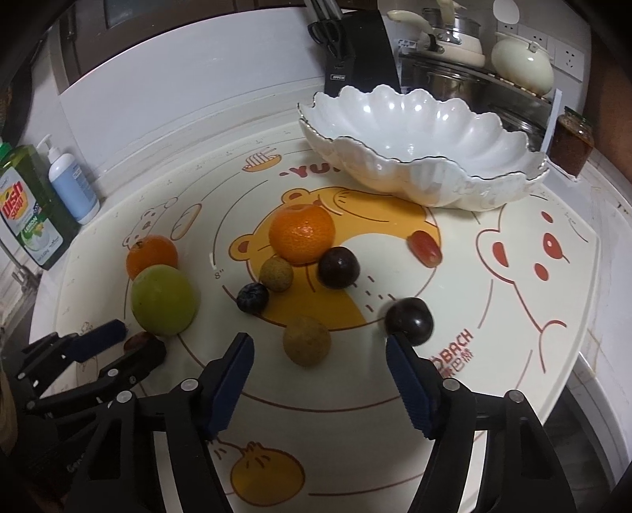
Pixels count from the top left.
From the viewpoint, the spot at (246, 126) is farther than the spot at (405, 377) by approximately thirty centimetres.
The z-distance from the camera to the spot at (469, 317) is fourteen centimetres.
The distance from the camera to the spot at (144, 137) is thirty-one centimetres.
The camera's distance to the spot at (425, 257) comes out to sixteen centimetres.
